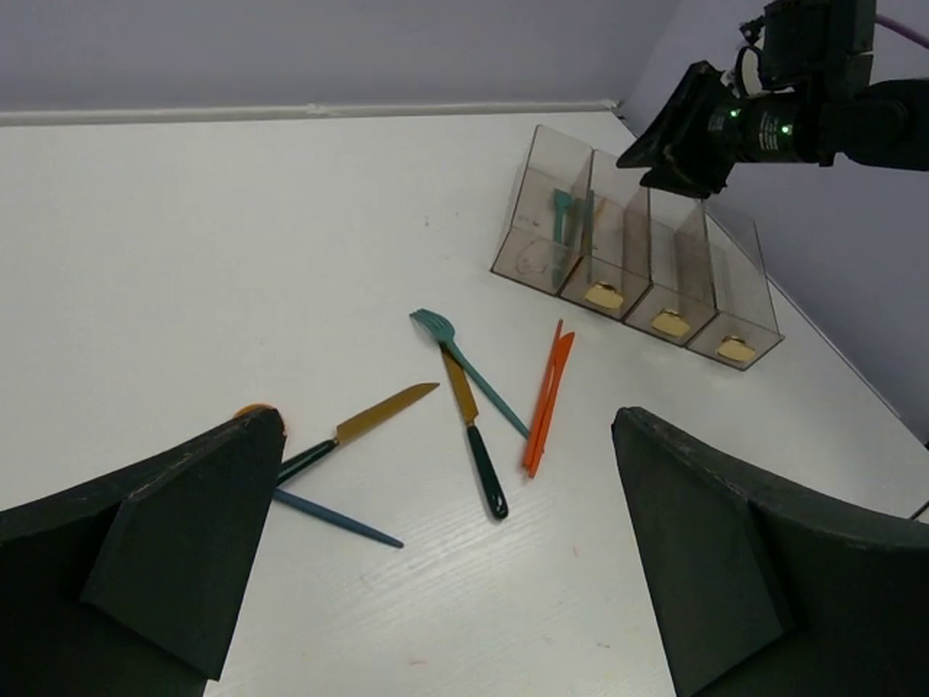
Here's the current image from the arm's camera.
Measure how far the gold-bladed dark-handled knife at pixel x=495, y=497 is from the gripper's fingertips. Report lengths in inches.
12.2 in
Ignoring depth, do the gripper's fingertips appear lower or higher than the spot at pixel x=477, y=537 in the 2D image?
higher
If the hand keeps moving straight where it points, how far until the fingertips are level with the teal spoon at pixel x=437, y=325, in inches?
10.7 in
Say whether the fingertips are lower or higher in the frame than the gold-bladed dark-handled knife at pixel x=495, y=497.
higher
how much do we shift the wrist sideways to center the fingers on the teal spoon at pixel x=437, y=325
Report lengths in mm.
22 mm left
